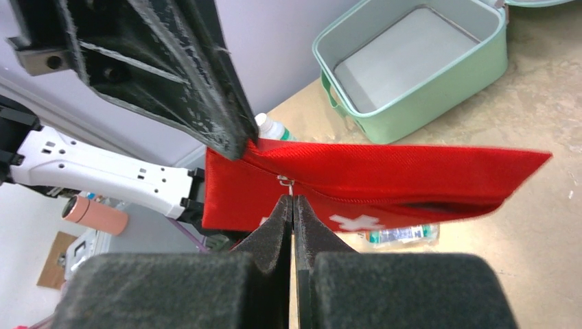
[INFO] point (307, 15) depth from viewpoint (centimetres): 57
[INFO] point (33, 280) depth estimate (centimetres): 213
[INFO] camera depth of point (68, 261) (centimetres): 137
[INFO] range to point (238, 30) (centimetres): 57
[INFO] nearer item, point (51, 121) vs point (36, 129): point (36, 129)
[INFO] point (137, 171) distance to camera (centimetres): 40
